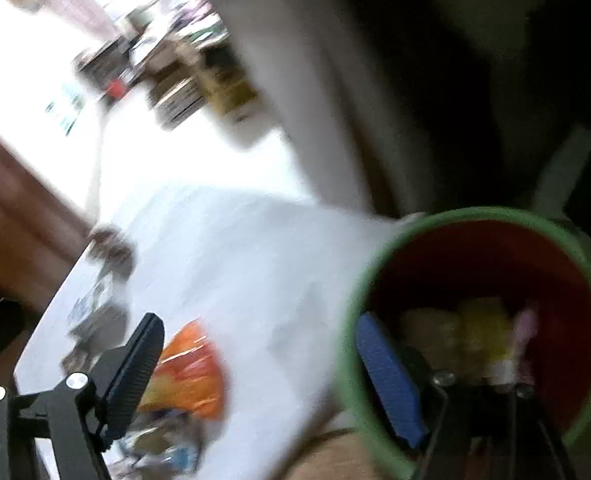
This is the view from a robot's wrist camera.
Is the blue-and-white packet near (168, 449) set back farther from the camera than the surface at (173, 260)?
no
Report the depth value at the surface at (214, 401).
25.2 centimetres
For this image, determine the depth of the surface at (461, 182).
33.6 centimetres
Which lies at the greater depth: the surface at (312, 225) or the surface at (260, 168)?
the surface at (260, 168)
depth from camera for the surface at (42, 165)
118.5 centimetres
